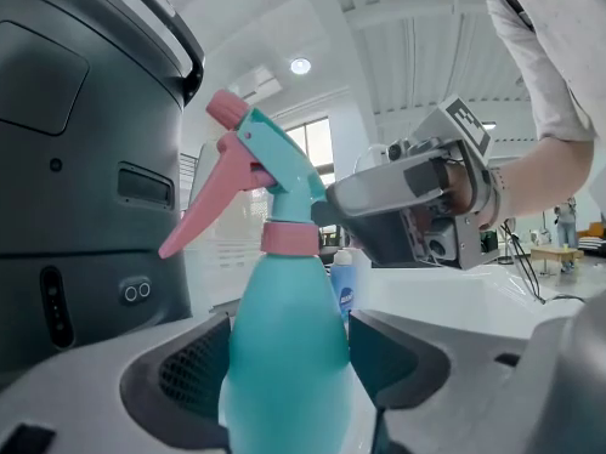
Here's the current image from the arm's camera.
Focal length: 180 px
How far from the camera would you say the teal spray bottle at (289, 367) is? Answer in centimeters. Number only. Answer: 6.4
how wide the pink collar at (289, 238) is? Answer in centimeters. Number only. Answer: 1.5
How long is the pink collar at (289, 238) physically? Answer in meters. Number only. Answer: 0.027
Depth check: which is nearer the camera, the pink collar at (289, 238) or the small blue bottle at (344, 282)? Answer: pink collar
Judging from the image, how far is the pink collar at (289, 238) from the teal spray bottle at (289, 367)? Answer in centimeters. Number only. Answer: 5.6
